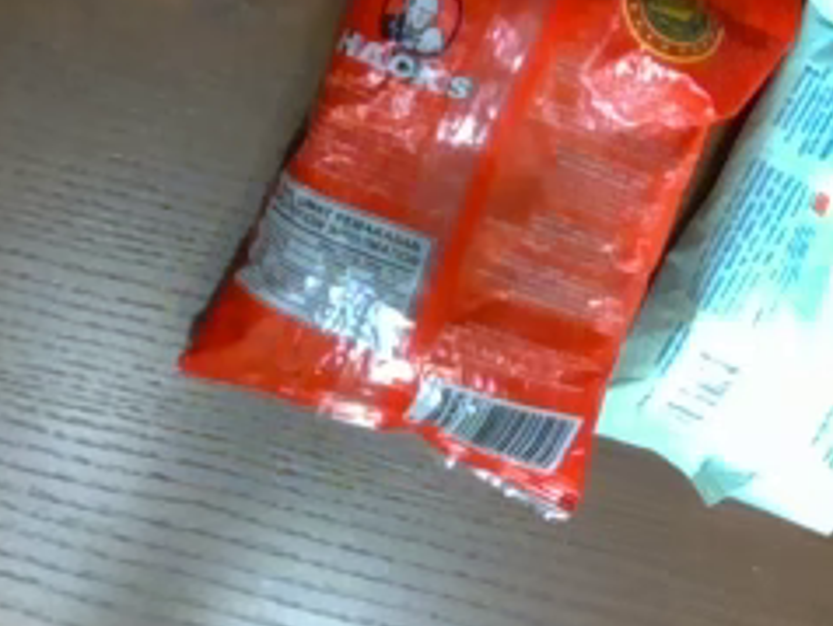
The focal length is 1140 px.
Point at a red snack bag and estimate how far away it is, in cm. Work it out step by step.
Location: (572, 19)
Opposite edges: (334, 60), (680, 194)
Size in the image = √((680 − 334)² + (194 − 60)²) = 371 px
Actual size ≈ 8.8 cm
Distance from the camera = focal length × actual size ÷ size in the image = 1140 × 8.8 ÷ 371 = 27.0 cm
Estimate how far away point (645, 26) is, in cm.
26.2
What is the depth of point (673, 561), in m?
0.332
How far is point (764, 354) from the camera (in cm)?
28.9
